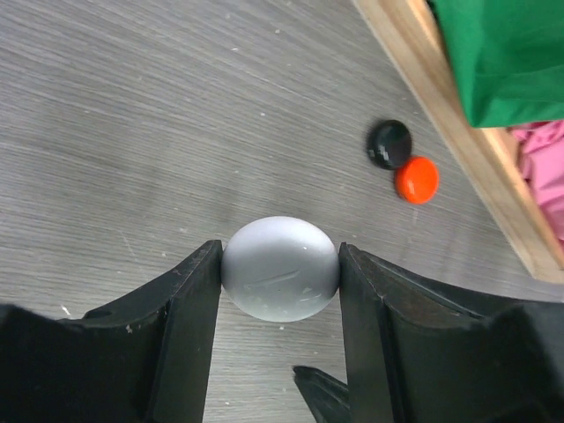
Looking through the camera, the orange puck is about 34.8cm away.
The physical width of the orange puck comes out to 4.8cm.
